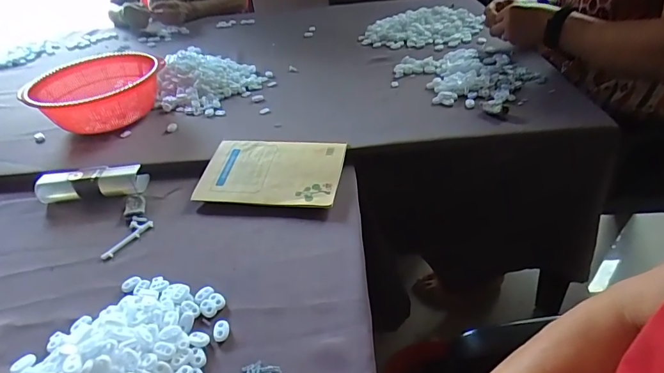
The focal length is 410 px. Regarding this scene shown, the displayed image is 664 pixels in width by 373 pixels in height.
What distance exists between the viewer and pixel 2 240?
589 millimetres

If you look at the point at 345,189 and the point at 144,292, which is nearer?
the point at 144,292

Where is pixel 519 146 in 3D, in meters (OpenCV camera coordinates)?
(0.303, -0.065, 0.668)

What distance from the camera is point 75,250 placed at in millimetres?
559

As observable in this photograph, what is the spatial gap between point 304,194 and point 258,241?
0.10m

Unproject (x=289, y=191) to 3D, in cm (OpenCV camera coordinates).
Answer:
(-6.1, 0.8, 59.0)

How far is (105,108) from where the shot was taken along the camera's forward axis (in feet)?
2.68

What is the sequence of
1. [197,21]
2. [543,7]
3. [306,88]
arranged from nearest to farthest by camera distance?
[543,7]
[306,88]
[197,21]

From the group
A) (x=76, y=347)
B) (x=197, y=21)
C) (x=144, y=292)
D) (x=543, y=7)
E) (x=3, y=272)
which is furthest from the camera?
(x=197, y=21)

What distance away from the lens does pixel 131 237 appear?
0.56m

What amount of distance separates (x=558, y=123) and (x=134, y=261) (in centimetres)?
65.4

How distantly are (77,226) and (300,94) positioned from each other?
526 millimetres

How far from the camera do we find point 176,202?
2.016ft

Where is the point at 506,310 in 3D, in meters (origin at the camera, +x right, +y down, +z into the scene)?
(0.440, 0.313, 1.038)

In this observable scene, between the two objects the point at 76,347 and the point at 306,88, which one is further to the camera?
the point at 306,88

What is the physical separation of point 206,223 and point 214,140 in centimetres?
27.6

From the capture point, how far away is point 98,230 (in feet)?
1.93

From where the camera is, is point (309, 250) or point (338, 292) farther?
point (309, 250)

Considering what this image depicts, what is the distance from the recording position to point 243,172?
0.62 m

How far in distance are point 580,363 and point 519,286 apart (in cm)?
75.5

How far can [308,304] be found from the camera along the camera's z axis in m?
0.45

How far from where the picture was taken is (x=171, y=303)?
1.479 ft

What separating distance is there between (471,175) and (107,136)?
0.67 m
